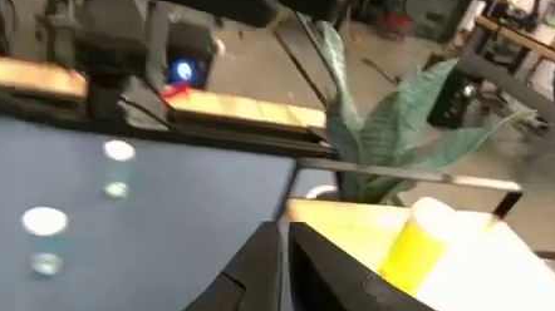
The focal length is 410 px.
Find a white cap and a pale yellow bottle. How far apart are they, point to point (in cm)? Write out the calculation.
White cap: at (45, 221), depth ≈ 32.8 cm
Pale yellow bottle: at (420, 246), depth ≈ 20.5 cm
Difference in the image plane ≈ 25.2 cm
Depth difference = 32.8 - 20.5 = 12.3 cm
Distance = sqrt(difference in the image plane^2 + depth difference^2) = sqrt(25.2^2 + 12.3^2) = 28.0 cm
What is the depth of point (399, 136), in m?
0.36
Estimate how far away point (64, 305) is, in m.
0.34
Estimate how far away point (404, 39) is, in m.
4.79
